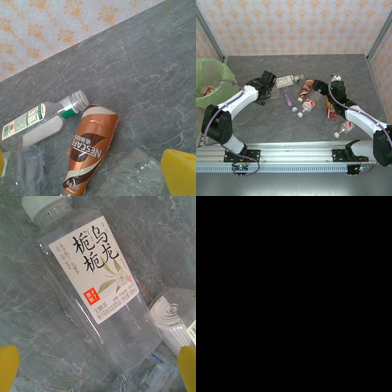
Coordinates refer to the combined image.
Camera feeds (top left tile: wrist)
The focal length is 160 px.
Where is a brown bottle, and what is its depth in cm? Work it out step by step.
Position in the image: (90, 151)
Endpoints: (70, 147), (104, 159)
Span in pixels = sqrt((104 - 70)^2 + (159 - 147)^2) = 36 px
Physical span: about 5.4 cm
Distance from the camera = focal length * physical span / span in pixels = 160 * 5.4 / 36 = 24.0 cm
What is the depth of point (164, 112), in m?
0.252
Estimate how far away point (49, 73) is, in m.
0.506
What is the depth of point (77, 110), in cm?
32.1
